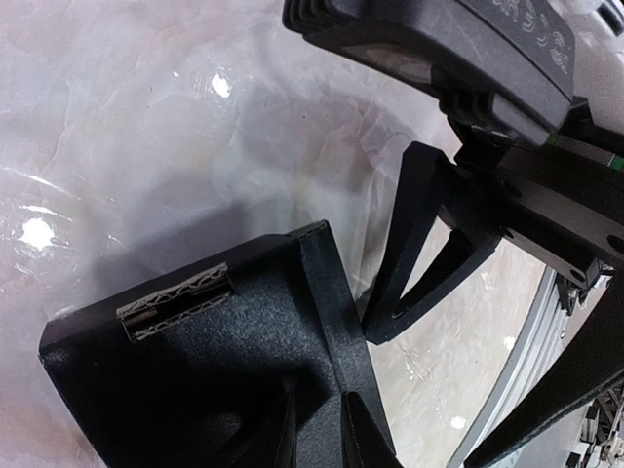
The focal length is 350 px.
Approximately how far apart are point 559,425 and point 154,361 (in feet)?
1.791

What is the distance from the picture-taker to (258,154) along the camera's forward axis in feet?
0.398

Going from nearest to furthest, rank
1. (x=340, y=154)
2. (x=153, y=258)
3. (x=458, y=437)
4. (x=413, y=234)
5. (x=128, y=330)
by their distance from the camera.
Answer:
1. (x=128, y=330)
2. (x=153, y=258)
3. (x=413, y=234)
4. (x=340, y=154)
5. (x=458, y=437)

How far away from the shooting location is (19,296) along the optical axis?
76 millimetres

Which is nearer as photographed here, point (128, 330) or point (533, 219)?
point (128, 330)

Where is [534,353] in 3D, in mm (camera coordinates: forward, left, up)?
(269, -212, -114)

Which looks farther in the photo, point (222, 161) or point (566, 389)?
point (222, 161)

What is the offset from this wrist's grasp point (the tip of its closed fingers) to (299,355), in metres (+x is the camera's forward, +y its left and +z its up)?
(0.004, 0.005, 0.015)

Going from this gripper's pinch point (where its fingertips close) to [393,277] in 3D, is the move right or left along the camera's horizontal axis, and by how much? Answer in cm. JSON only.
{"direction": "right", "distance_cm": 2.9}

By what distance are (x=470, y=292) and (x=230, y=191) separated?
0.159 m

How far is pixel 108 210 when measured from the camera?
0.093 metres

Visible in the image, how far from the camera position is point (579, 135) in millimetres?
76

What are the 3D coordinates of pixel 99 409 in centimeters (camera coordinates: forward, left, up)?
(6.9, 5.5, -4.5)

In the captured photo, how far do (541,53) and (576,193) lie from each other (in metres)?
0.047

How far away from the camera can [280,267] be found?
0.096 m

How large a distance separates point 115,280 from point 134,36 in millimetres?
82

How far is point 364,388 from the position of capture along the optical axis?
0.371ft

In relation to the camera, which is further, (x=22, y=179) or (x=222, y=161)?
(x=222, y=161)

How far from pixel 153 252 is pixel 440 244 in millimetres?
143

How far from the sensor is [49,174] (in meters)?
0.082

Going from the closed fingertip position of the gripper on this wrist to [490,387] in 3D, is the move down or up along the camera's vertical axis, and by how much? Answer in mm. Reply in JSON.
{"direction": "down", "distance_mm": 66}

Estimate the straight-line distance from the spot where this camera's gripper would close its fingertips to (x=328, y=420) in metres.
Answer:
0.013

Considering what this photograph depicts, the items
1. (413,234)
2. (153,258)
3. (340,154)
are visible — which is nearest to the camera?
(153,258)

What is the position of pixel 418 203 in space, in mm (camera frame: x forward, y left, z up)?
(119, -38, 11)

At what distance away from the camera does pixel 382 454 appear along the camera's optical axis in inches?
2.40

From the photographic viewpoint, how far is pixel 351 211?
5.69 inches

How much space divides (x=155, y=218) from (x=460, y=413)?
0.219m
